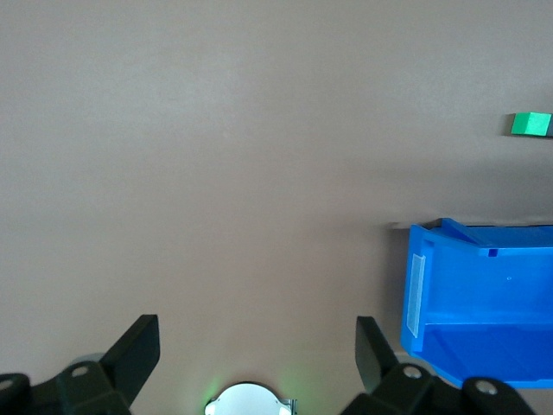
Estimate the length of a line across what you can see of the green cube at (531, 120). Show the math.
Real size ≈ 3.5 cm
Endpoints: (530, 135), (532, 112)
Size in pixels = √((532 − 530)² + (135 − 112)²) = 23 px
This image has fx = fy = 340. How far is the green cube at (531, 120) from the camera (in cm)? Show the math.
Distance from the camera = focal length × real size / size in pixels = 340 × 3.5 / 23 = 51.7 cm
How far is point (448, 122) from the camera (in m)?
0.577
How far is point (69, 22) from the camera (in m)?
0.553
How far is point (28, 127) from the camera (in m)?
0.599
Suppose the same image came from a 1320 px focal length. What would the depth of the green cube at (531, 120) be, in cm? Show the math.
Distance from the camera = focal length × real size / size in pixels = 1320 × 3.5 / 23 = 200.9 cm
